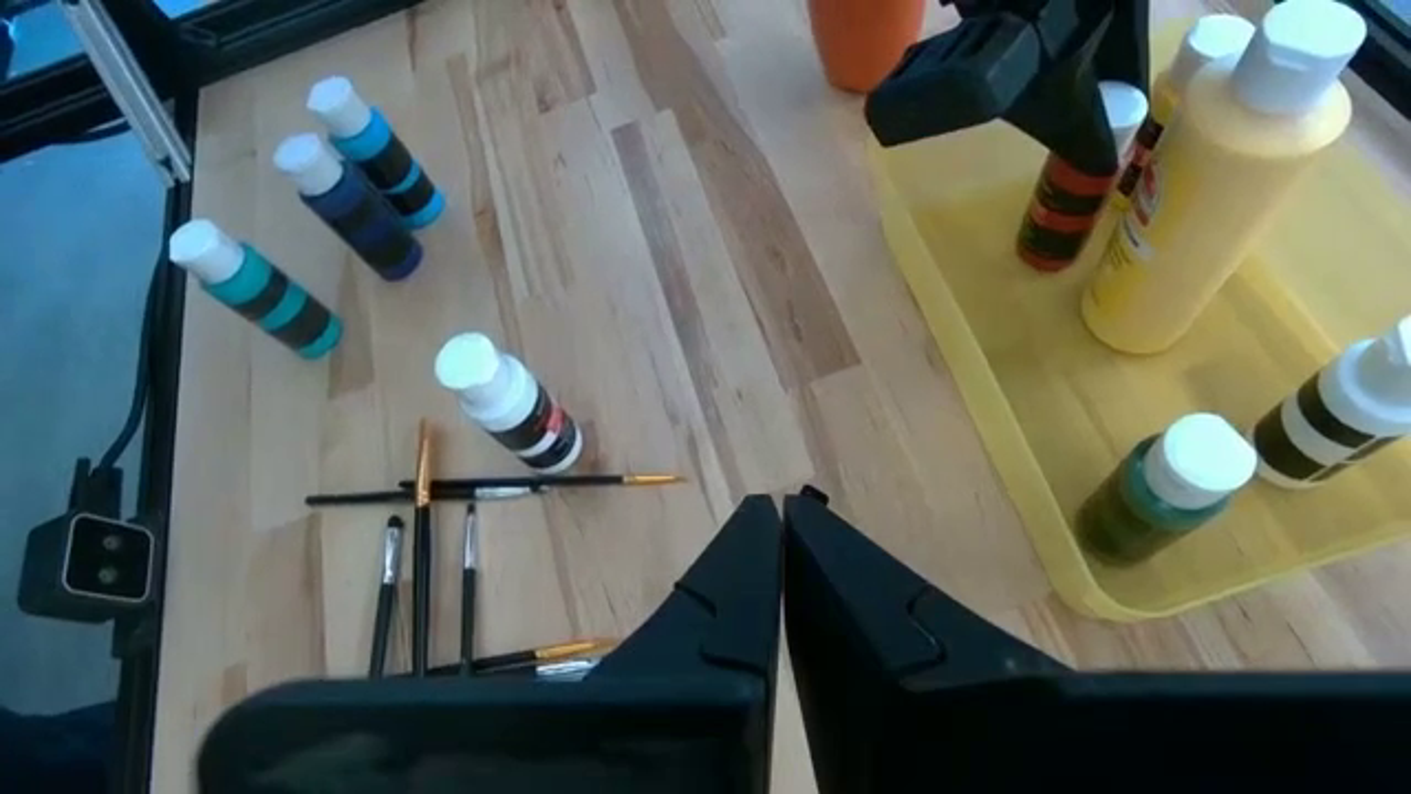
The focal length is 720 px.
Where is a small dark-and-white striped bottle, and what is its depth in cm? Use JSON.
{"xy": [1345, 415], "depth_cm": 25.7}
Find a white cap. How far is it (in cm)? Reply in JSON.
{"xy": [1202, 459], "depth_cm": 22.7}
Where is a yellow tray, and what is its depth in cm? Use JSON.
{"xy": [1070, 400], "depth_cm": 34.6}
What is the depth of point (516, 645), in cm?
34.3
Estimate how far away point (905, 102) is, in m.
0.24
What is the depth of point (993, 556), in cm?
32.2
